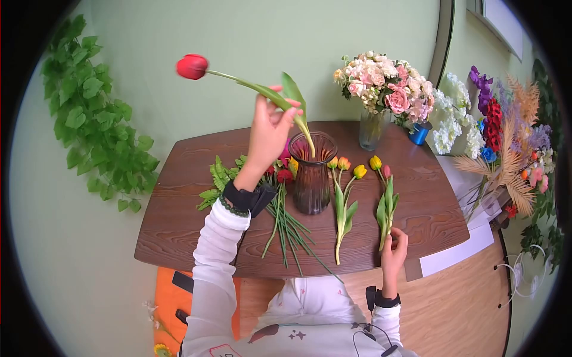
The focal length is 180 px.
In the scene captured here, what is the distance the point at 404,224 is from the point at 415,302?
0.932 m

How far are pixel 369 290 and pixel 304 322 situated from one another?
19.9 cm

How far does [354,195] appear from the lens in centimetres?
52.0

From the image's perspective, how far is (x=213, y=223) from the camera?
285mm

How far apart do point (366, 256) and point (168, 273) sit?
943 mm

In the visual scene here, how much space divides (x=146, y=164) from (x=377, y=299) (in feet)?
3.245

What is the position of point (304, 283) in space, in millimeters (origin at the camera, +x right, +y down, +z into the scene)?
(45, 295, 505)

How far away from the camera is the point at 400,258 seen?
0.345 metres

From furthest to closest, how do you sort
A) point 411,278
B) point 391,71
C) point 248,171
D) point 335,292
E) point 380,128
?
point 411,278 → point 380,128 → point 335,292 → point 391,71 → point 248,171

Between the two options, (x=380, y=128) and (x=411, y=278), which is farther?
(x=411, y=278)

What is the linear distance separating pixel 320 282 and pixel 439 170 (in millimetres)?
618

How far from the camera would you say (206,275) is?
0.868 feet

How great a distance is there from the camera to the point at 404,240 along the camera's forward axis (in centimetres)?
36.7

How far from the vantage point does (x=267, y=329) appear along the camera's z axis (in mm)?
249

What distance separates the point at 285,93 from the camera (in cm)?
31.3

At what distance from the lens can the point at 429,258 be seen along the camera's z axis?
2.568 feet

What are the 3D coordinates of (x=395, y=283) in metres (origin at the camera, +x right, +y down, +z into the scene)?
(0.250, 0.229, 0.335)

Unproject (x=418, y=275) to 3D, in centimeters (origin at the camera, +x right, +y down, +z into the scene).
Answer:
(78.1, 53.5, 80.2)

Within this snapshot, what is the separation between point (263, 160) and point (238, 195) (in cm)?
7.2

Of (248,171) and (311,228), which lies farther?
(311,228)

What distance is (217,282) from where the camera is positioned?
0.261m

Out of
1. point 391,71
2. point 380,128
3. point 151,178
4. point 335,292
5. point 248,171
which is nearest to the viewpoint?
point 248,171
